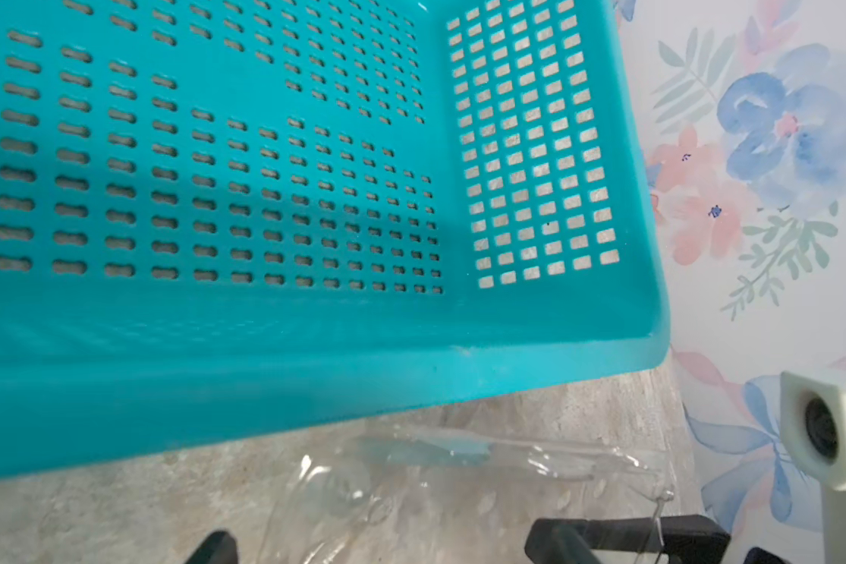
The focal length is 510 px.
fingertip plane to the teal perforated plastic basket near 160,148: 13cm
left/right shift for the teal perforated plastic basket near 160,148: Left: 9cm
